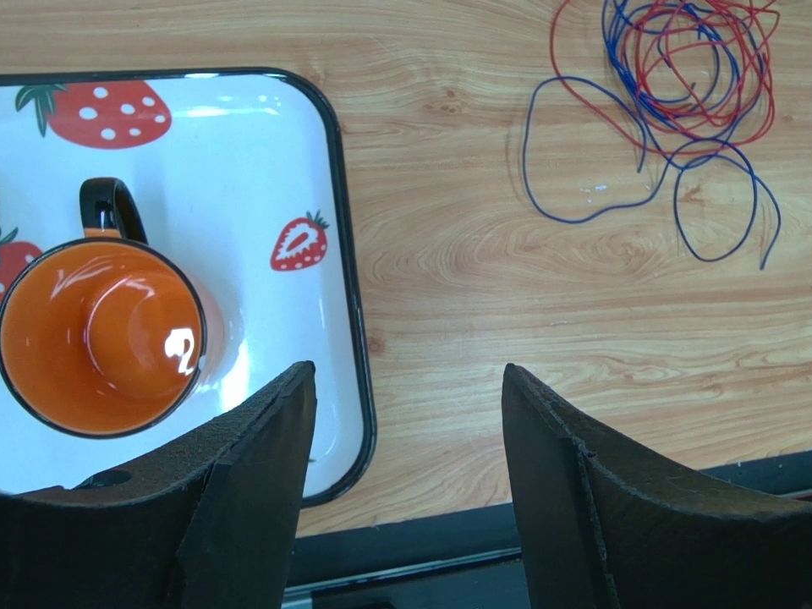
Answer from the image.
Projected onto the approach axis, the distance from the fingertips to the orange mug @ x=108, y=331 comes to 0.108 m.
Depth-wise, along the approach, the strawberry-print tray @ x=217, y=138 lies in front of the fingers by 0.213 m.
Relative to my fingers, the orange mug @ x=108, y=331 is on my left.
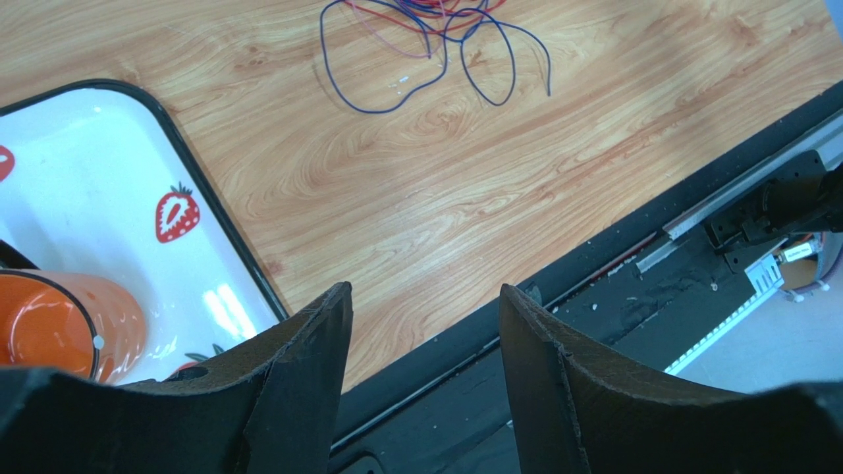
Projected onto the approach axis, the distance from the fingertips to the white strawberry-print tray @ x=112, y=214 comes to 0.125 m.
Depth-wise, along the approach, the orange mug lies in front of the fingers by 0.034 m.
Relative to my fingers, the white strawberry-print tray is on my left.
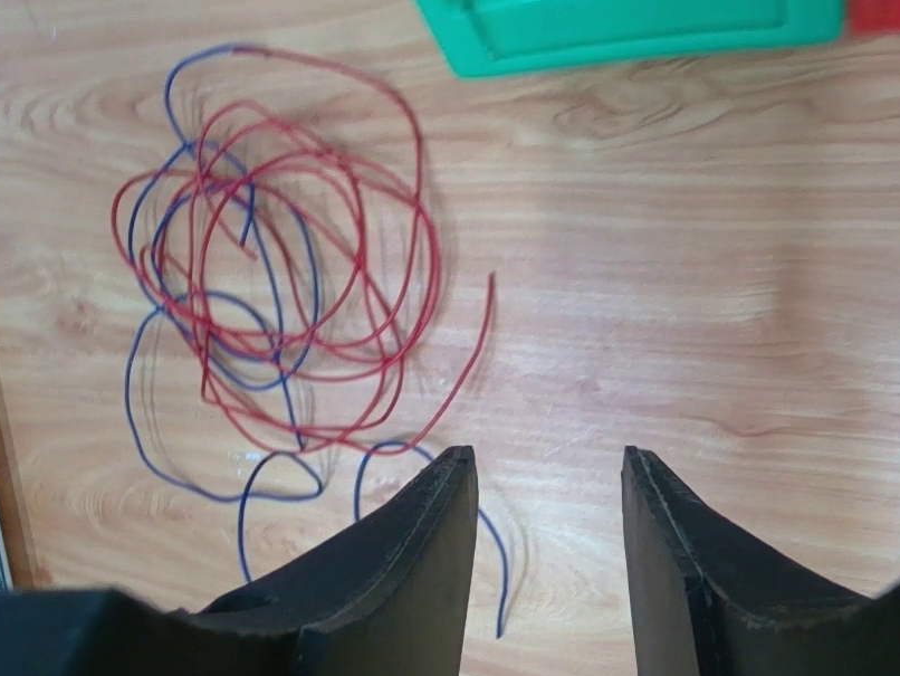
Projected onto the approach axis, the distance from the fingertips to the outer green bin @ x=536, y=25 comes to 0.136 m.
